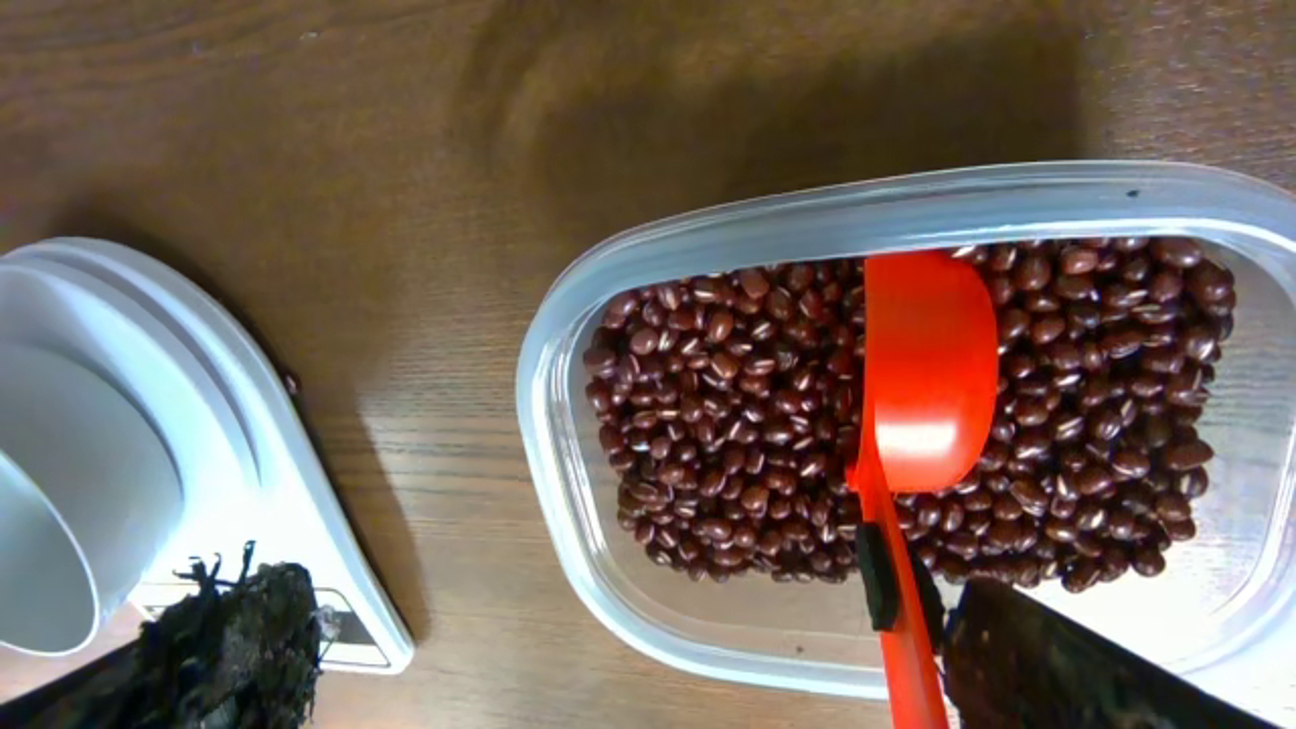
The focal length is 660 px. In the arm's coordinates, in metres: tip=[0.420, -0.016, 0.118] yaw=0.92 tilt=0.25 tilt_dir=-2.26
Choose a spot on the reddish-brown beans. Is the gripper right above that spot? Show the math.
Reddish-brown beans: at (707, 424)
Where the gripper would land: (720, 385)
Error right in the picture ≈ -0.003 m
Error up in the picture ≈ -0.010 m
Picture right, in the arm's axes = (cos(yaw), sin(yaw)) = (cos(0.92), sin(0.92)) = (0.606, 0.796)
Picture up, in the arm's axes = (-sin(yaw), cos(yaw)) = (-0.796, 0.606)
Move = error right × picture right + error up × picture up = -0.003 × (0.606, 0.796) + (-0.010) × (-0.796, 0.606) = (0.006, -0.008) m
New position = tip + move = (0.420, -0.016) + (0.006, -0.008) = (0.426, -0.024) m
Length of the move = √(0.006² + (-0.008)²) = 0.010 m
Lined up (within 0.02 m)? 0.010 < 0.02, so yes
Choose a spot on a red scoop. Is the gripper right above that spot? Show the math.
Red scoop: at (922, 385)
Where the gripper would land: (720, 385)
Error right in the picture ≈ 0.043 m
Error up in the picture ≈ 0.014 m
Picture right, in the arm's axes = (cos(yaw), sin(yaw)) = (cos(0.92), sin(0.92)) = (0.606, 0.796)
Picture up, in the arm's axes = (-sin(yaw), cos(yaw)) = (-0.796, 0.606)
Move = error right × picture right + error up × picture up = 0.043 × (0.606, 0.796) + 0.014 × (-0.796, 0.606) = (0.015, 0.043) m
New position = tip + move = (0.420, -0.016) + (0.015, 0.043) = (0.435, 0.027) m
Length of the move = √(0.015² + 0.043²) = 0.046 m
Lined up (within 0.02 m)? 0.046 ≥ 0.02, so no
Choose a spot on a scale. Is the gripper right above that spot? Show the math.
Scale: at (284, 487)
Where the gripper would land: (720, 385)
Error right in the picture ≈ -0.175 m
Error up in the picture ≈ -0.082 m
Picture right, in the arm's axes = (cos(yaw), sin(yaw)) = (cos(0.92), sin(0.92)) = (0.606, 0.796)
Picture up, in the arm's axes = (-sin(yaw), cos(yaw)) = (-0.796, 0.606)
Move = error right × picture right + error up × picture up = -0.175 × (0.606, 0.796) + (-0.082) × (-0.796, 0.606) = (-0.041, -0.189) m
New position = tip + move = (0.420, -0.016) + (-0.041, -0.189) = (0.379, -0.205) m
Length of the move = √((-0.041)² + (-0.189)²) = 0.193 m
Lined up (within 0.02 m)? 0.193 ≥ 0.02, so no
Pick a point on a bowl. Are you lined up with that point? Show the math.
Bowl: at (59, 466)
Where the gripper would land: (720, 385)
Error right in the picture ≈ -0.204 m
Error up in the picture ≈ -0.044 m
Picture right, in the arm's axes = (cos(yaw), sin(yaw)) = (cos(0.92), sin(0.92)) = (0.606, 0.796)
Picture up, in the arm's axes = (-sin(yaw), cos(yaw)) = (-0.796, 0.606)
Move = error right × picture right + error up × picture up = -0.204 × (0.606, 0.796) + (-0.044) × (-0.796, 0.606) = (-0.089, -0.189) m
New position = tip + move = (0.420, -0.016) + (-0.089, -0.189) = (0.331, -0.205) m
Length of the move = √((-0.089)² + (-0.189)²) = 0.209 m
Lined up (within 0.02 m)? 0.209 ≥ 0.02, so no
